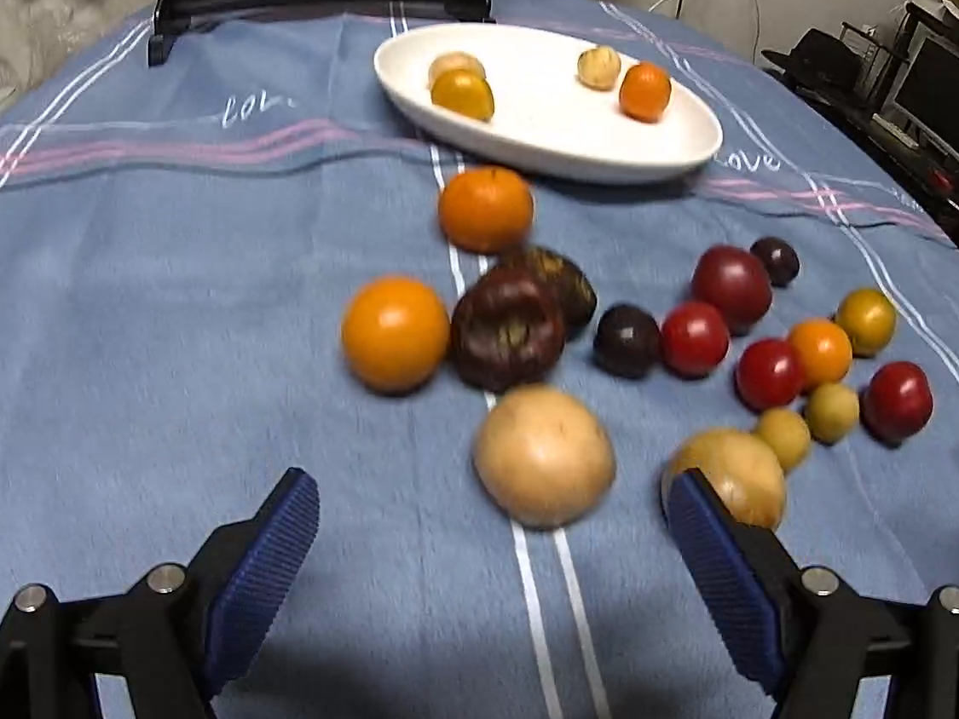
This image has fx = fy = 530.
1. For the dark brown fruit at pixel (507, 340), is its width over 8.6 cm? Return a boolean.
False
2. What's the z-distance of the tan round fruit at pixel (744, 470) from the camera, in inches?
Roughly 5.8 in from the viewpoint.
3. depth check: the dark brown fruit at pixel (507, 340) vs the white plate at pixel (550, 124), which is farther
I'd go with the white plate.
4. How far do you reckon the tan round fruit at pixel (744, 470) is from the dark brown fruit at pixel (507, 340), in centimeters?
I get 9.1 cm.
